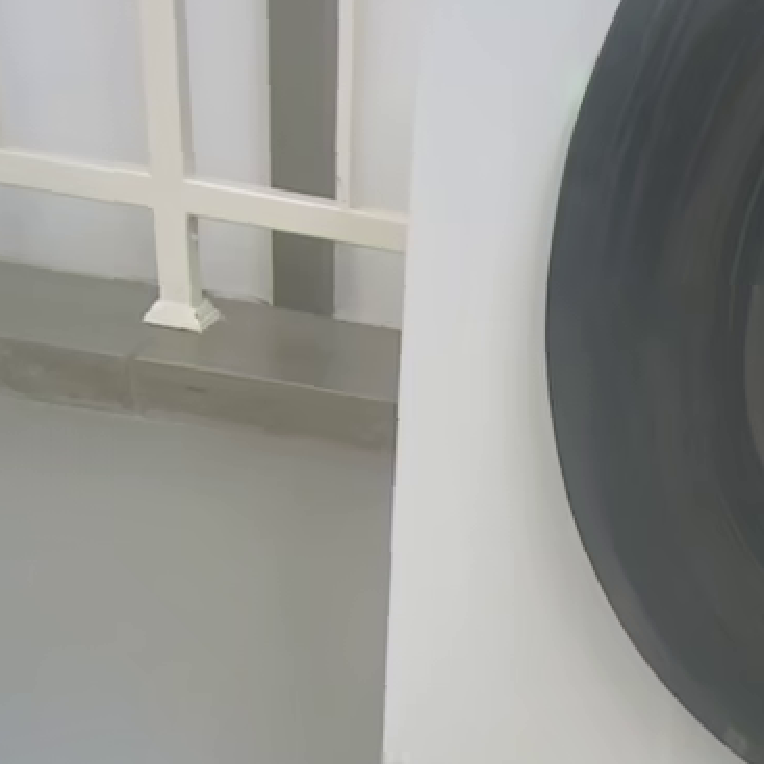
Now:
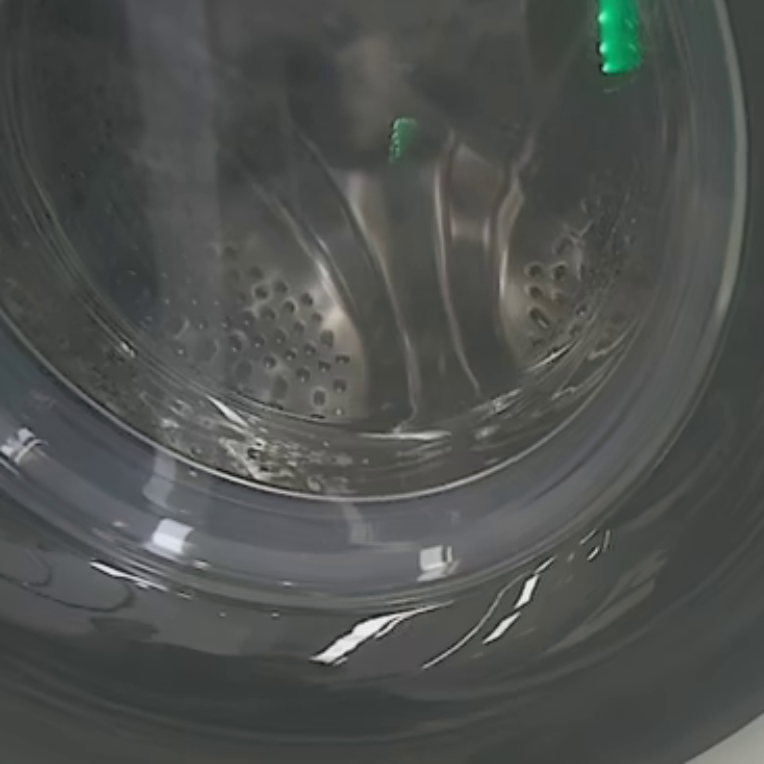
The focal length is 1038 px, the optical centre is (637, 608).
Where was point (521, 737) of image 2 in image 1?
out of view
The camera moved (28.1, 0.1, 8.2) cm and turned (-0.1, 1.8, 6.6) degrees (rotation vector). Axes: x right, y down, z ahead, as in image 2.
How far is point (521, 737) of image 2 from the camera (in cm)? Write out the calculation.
Match in image 1: out of view, so can't triangulate
Depth by eye ≈ 39.0 cm
